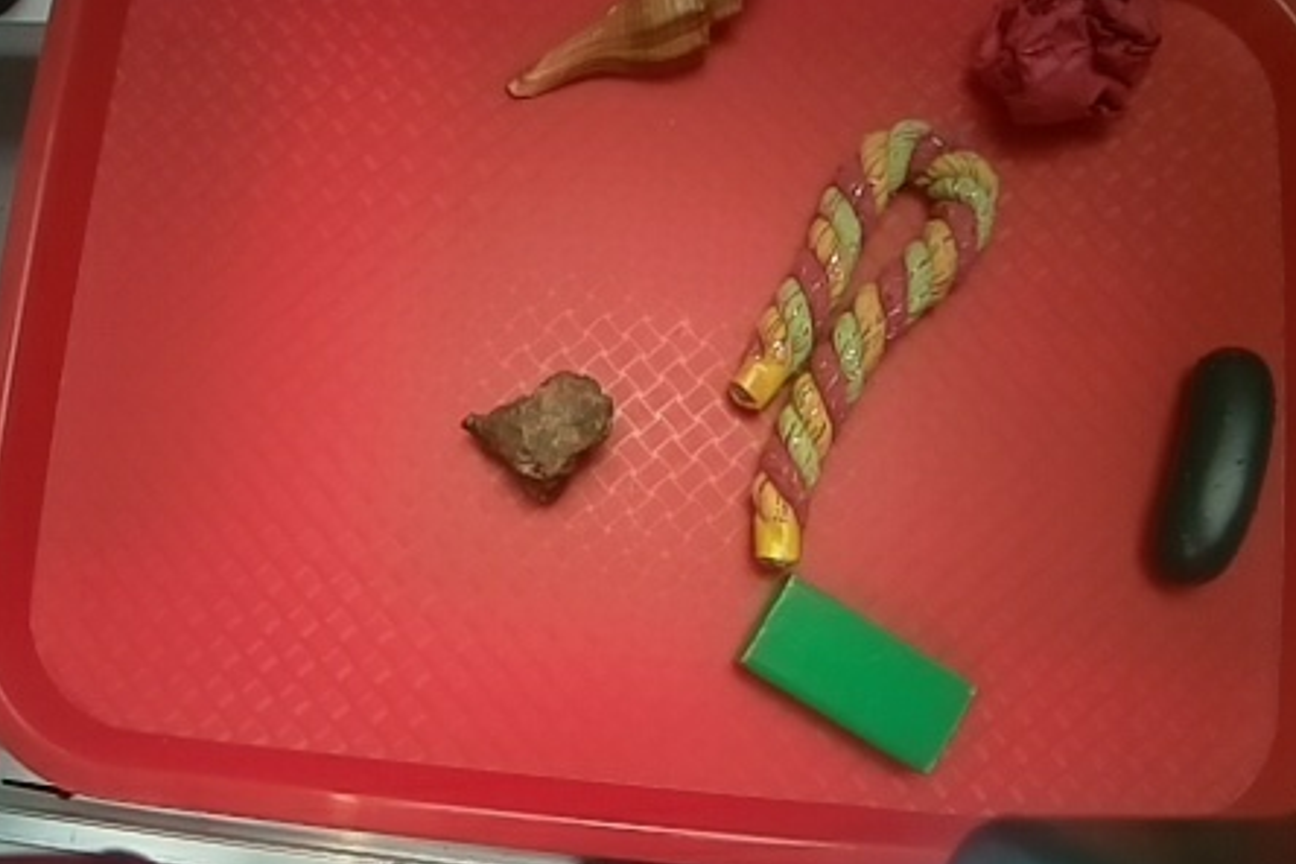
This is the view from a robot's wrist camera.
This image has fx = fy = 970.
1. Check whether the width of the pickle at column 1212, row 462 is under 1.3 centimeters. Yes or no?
no
